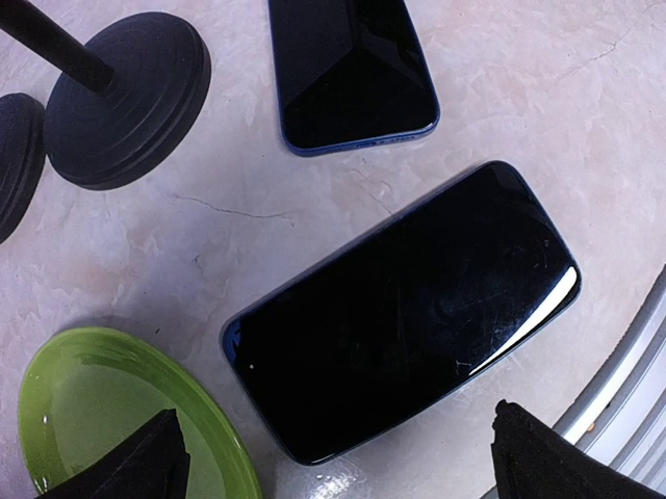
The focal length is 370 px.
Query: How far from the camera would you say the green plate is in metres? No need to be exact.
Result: 0.15 m
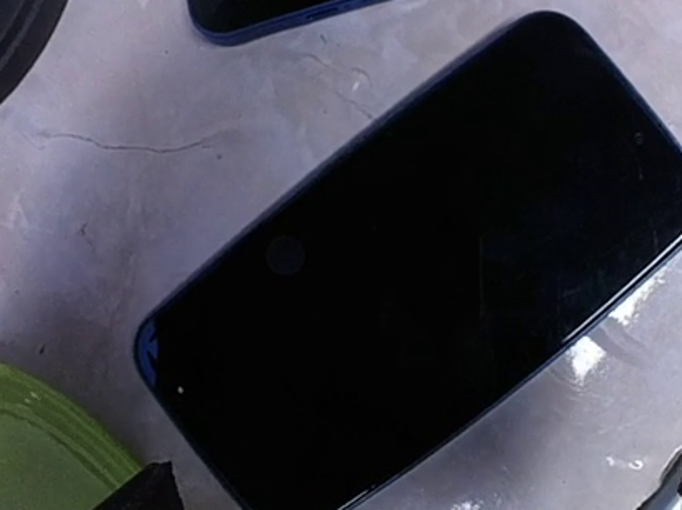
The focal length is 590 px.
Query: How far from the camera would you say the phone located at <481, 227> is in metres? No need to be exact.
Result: 0.14 m
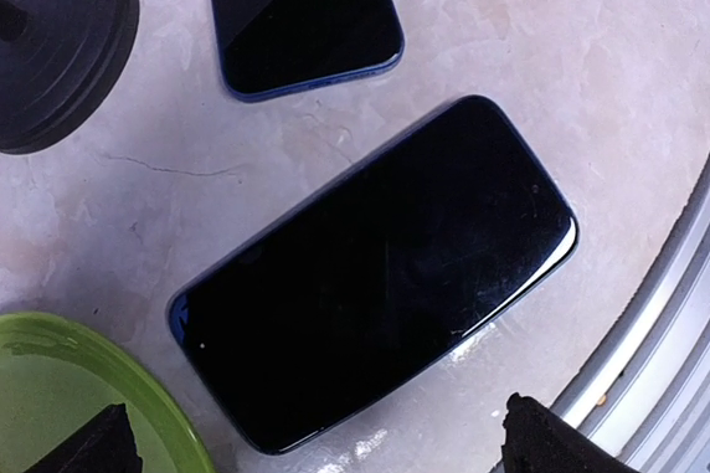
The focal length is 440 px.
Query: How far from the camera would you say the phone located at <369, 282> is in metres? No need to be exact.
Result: 0.15 m
